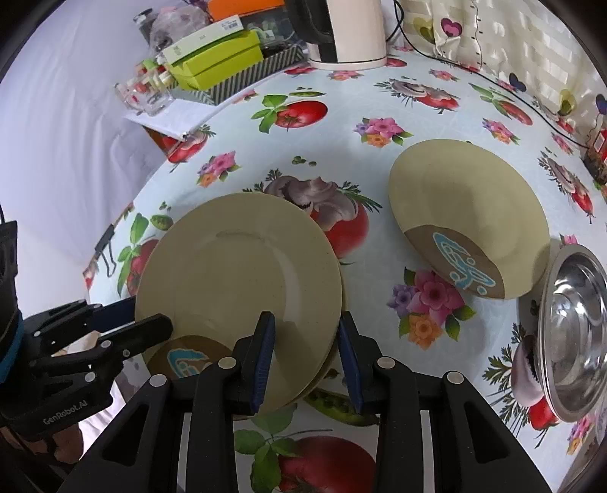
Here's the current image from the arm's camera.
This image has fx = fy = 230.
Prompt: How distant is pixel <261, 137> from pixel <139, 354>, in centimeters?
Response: ~26.2cm

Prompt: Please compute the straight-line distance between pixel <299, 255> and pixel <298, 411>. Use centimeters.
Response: I get 9.9cm.

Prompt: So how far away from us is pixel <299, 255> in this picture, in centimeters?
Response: 13.4cm.

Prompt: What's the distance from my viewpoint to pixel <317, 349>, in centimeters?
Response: I'd estimate 11.2cm.

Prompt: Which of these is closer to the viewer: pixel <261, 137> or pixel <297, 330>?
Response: Pixel <297, 330> is the nearer one.

